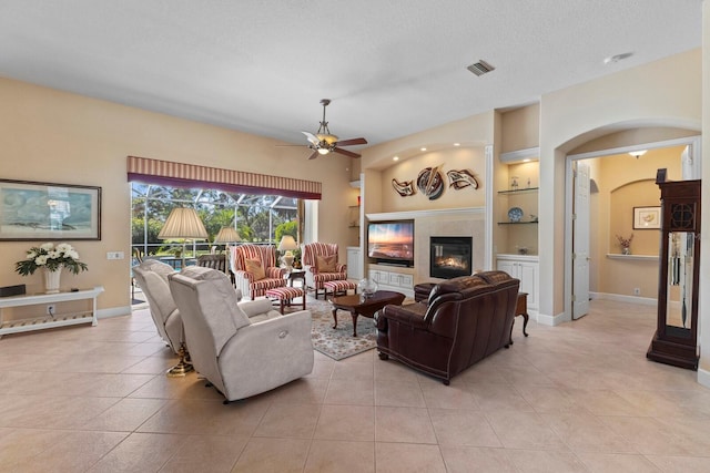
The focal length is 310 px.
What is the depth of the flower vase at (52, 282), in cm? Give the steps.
Edges: (53, 270), (53, 293)
Physical size ~ 31.8 cm
Size in pixels = 293 - 270 = 23 px
Depth = focal length * physical size / size in pixels = 310 * 31.8 / 23 = 428.6 cm
